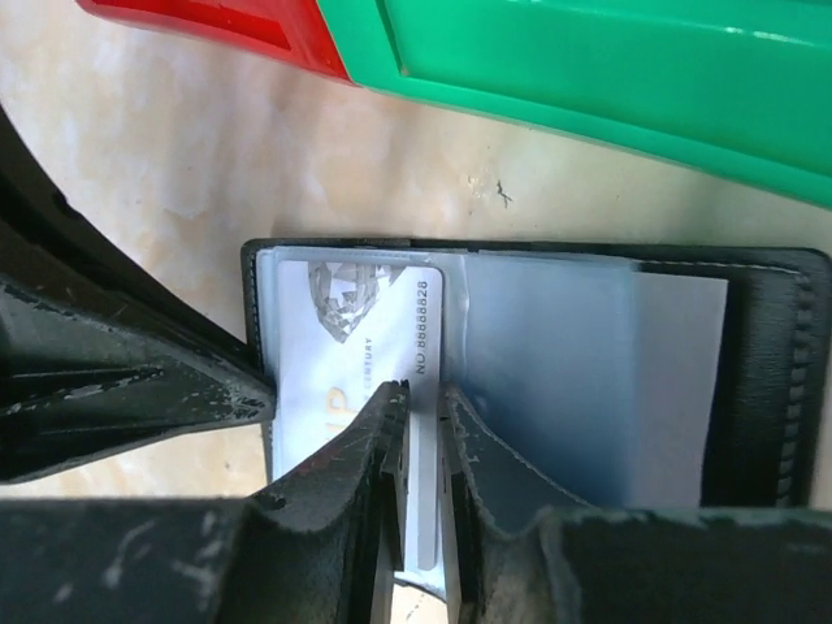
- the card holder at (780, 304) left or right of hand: right
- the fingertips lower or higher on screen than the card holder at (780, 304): lower
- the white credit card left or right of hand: left
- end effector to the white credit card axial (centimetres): 2
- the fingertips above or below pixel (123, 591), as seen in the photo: above
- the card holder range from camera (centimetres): 11
